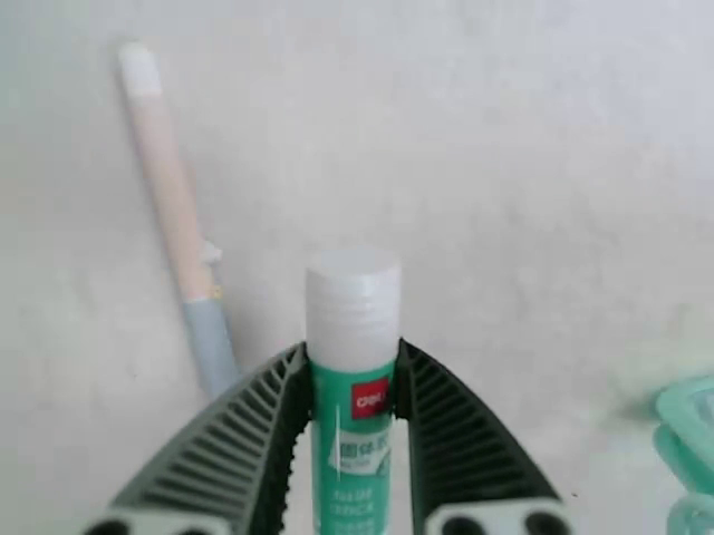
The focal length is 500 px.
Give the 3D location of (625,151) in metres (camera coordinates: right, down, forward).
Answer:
(0.102, -0.045, 0.193)

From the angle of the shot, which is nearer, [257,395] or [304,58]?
[257,395]

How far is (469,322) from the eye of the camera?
208mm

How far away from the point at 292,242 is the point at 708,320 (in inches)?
6.89

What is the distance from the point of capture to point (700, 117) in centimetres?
19.0

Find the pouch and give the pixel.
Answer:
(691,440)

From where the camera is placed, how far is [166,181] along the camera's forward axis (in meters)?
0.188

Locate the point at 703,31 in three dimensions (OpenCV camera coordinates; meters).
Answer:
(0.126, -0.087, 0.182)

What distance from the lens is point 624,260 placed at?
0.203 meters

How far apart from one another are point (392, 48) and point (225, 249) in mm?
97

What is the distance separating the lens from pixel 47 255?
19.5cm

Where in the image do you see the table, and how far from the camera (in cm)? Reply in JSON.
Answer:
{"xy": [502, 167], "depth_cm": 19.3}

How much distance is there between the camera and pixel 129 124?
0.185m

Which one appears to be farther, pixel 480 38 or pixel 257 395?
pixel 480 38

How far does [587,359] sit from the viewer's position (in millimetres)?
212

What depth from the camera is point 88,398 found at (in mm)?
210

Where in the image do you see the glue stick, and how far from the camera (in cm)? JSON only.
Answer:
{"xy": [354, 292], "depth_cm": 11.2}

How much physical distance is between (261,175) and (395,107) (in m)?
0.056

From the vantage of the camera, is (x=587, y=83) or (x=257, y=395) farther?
(x=587, y=83)

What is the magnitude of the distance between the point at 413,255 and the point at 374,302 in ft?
0.293
